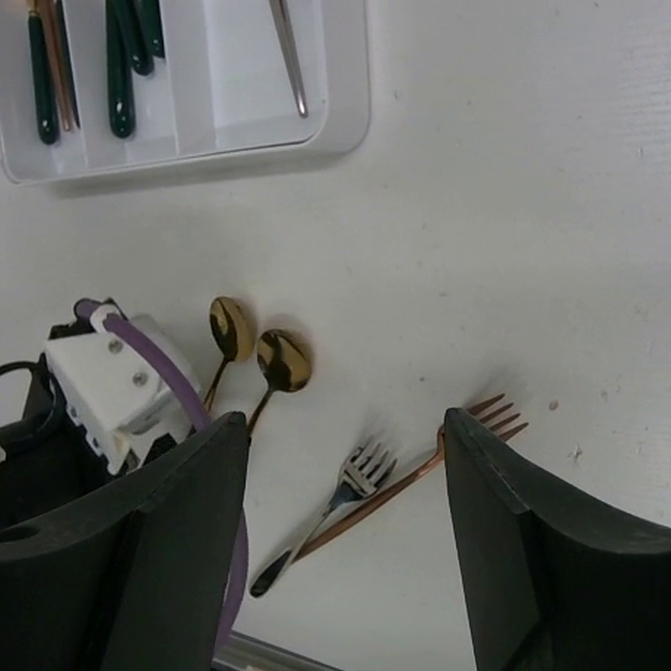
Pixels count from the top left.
How far are the fingers' ends from the gold spoon seen at (282, 351) in mm? Answer in JSON.
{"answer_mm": 201}
What is the forward (approach-axis) distance from the jaw tips to the copper fork seen at (367, 508) in mm? Answer in JSON.
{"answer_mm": 69}
Left/right offset of the copper fork seen at (367, 508) with respect to the end effector in mm? Answer in JSON. Count left as positive.
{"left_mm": -7}
How far off is the silver fork seen at (364, 471) from the hand's fingertips in mm? Answer in JSON.
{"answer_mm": 206}
Distance between end-effector fingertips and the white tray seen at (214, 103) in mm? Answer in JSON.
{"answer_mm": 265}
